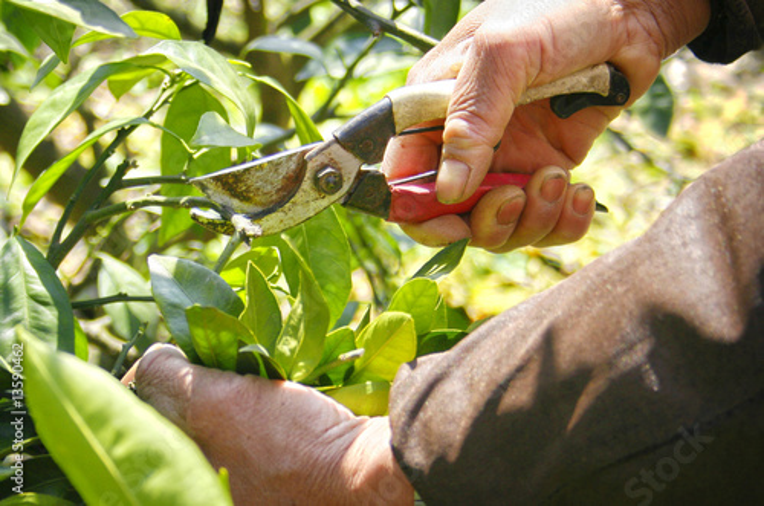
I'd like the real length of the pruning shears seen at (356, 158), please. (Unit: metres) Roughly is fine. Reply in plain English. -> At full length, the pruning shears seen at (356, 158) measures close to 0.20 metres.
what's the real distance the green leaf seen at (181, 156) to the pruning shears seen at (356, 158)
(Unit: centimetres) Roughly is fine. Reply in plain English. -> The Euclidean distance from the green leaf seen at (181, 156) to the pruning shears seen at (356, 158) measures 9 centimetres.
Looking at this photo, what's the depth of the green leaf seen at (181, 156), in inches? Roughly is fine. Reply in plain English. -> The distance from the camera to the green leaf seen at (181, 156) is 20 inches.
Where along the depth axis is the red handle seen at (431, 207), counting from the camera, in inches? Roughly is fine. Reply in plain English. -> The depth of the red handle seen at (431, 207) is 20 inches.
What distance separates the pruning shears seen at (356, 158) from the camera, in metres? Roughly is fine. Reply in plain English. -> Relative to the camera, the pruning shears seen at (356, 158) sits at a depth of 0.47 metres.
